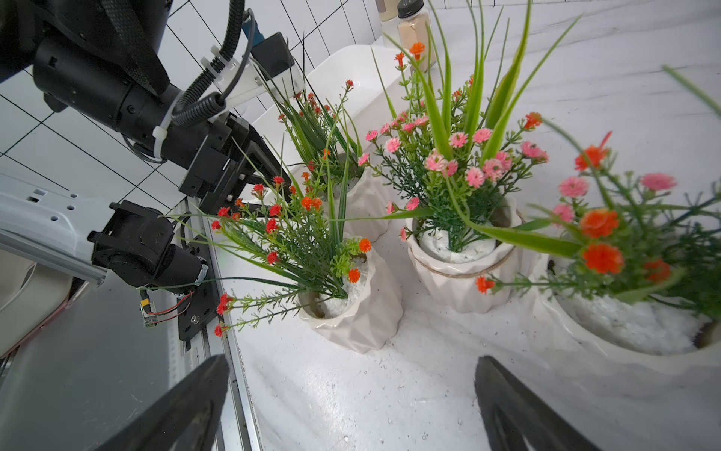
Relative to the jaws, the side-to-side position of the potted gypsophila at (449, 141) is 6 cm right.
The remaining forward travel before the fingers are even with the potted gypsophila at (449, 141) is 9 cm.
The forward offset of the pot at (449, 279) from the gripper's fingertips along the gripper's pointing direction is 9 cm.
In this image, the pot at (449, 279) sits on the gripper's right.
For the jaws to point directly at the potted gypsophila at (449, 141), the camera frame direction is up.
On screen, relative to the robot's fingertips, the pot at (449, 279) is higher.
